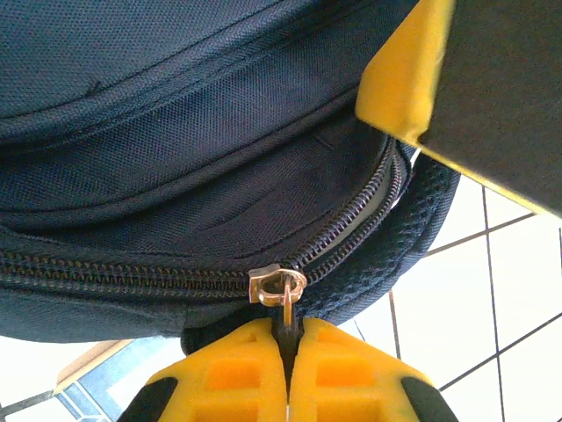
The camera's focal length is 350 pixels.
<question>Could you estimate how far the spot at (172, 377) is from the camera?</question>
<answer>About 64 millimeters</answer>
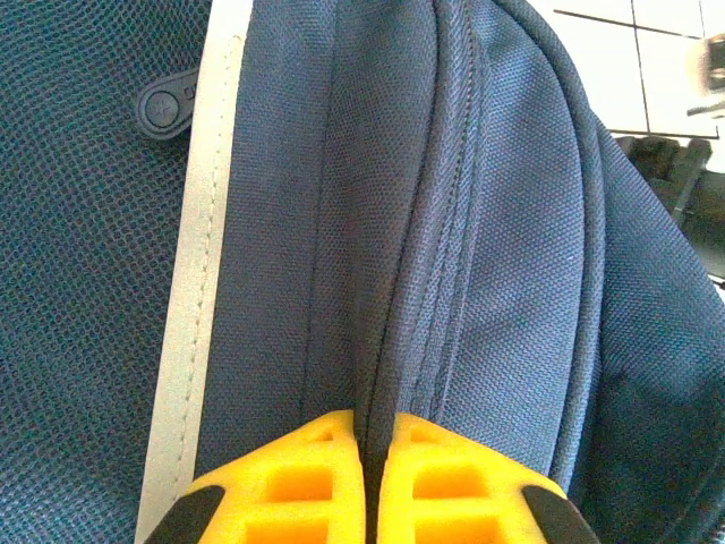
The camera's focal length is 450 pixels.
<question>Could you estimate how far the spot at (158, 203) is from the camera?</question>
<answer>About 116 millimeters</answer>
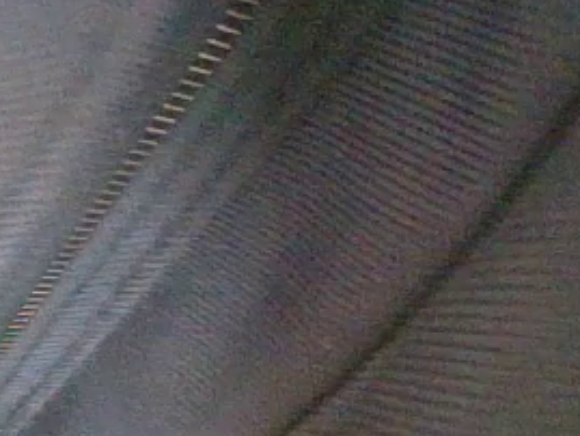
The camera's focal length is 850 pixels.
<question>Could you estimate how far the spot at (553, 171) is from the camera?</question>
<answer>About 77 millimeters</answer>
